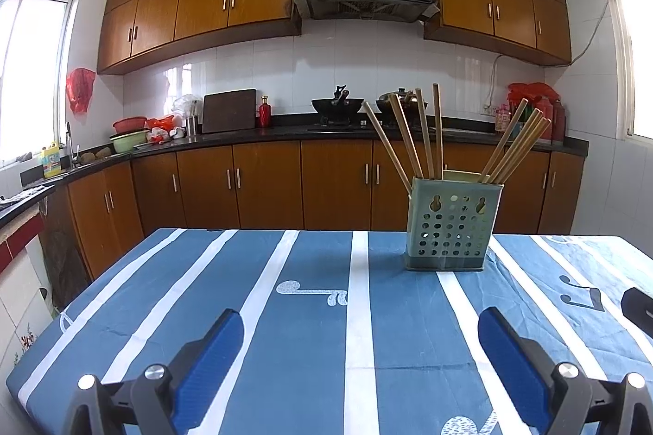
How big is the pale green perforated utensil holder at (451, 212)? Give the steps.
True size ≈ 15.5 cm
Edges: (449, 270), (458, 171)
Size in pixels = √((458 - 449)² + (270 - 171)²) = 99 px
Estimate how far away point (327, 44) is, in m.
1.669
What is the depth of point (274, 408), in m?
0.201
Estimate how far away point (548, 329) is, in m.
0.287
